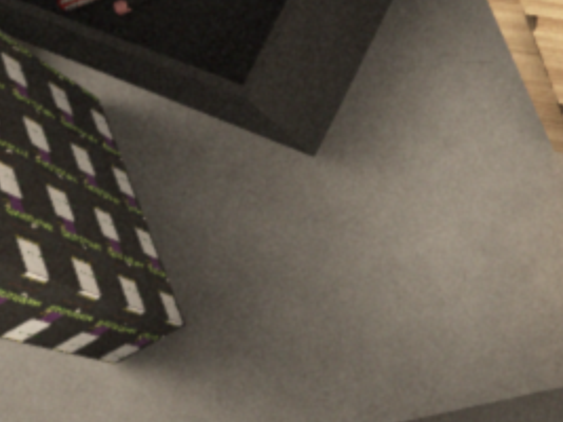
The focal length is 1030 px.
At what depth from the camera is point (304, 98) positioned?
71.6 centimetres

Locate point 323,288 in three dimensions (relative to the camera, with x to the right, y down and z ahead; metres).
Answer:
(0.031, 0.054, 0.732)

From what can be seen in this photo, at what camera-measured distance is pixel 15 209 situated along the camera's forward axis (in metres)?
0.626

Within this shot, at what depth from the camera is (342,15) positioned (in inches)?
28.24

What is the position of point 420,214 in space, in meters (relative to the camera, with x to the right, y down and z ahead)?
(0.097, 0.003, 0.719)

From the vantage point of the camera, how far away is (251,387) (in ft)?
2.406

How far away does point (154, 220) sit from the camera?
0.798 m

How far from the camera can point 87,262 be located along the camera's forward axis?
67.4 centimetres

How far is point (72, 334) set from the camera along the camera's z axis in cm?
70.0

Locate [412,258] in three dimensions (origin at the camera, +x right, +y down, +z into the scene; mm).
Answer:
(91, 33, 713)

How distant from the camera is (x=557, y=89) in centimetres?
54.1

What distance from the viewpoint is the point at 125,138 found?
32.60 inches
